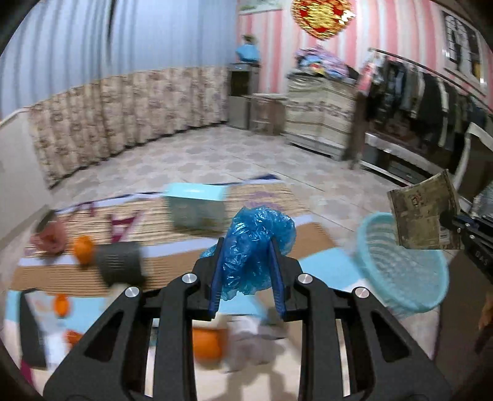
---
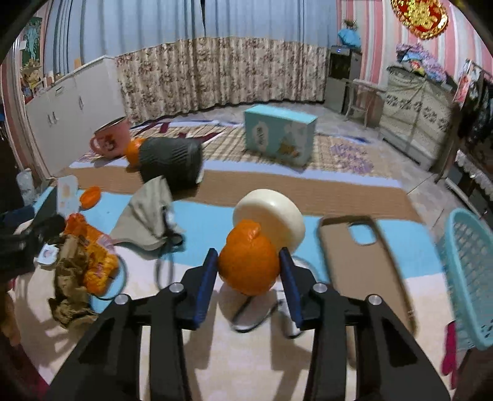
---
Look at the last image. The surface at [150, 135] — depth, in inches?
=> 15.2 in
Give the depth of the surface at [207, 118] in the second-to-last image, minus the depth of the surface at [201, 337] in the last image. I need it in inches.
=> 102.1 in
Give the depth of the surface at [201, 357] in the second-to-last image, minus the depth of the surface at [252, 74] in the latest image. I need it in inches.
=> -74.3 in
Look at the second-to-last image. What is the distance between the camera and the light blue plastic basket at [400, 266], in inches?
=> 13.6 in
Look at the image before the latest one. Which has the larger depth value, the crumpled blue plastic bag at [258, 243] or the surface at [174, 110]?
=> The surface at [174, 110]
